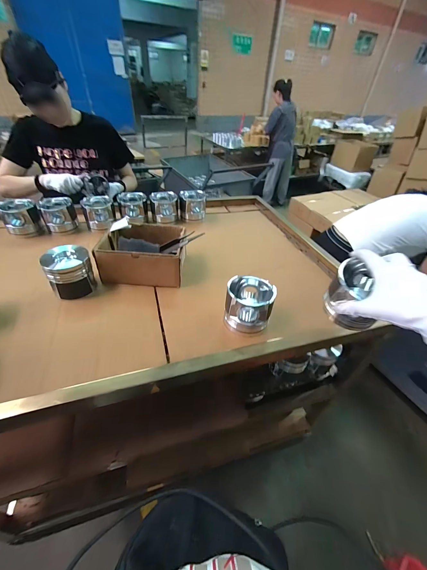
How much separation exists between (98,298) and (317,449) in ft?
4.48

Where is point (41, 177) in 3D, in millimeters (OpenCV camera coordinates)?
(-697, -437, 981)

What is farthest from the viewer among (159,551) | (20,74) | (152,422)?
(20,74)

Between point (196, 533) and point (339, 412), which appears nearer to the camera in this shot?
point (196, 533)

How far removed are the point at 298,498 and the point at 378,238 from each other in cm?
130.0

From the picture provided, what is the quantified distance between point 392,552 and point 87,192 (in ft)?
6.52

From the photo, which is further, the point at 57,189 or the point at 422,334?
the point at 57,189

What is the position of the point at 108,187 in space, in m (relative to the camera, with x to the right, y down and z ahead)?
(-0.449, -0.416, 1.029)

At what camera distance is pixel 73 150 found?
1.06 meters

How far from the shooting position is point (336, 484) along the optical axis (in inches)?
46.41

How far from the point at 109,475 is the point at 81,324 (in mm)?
481

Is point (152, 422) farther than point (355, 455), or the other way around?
point (355, 455)

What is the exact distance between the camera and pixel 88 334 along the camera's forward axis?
48.6cm

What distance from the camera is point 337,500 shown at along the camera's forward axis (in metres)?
1.15

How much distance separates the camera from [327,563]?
3.409 ft

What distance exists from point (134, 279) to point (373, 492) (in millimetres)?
1479

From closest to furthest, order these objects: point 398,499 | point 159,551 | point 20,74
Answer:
point 159,551
point 20,74
point 398,499

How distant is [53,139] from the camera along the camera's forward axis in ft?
3.34

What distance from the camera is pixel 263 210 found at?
974 mm

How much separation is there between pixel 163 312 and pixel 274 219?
60.2 centimetres

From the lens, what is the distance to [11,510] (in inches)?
26.30

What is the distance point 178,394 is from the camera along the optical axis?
549 millimetres

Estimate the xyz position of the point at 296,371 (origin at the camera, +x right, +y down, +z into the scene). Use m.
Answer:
(0.219, 0.226, 0.635)
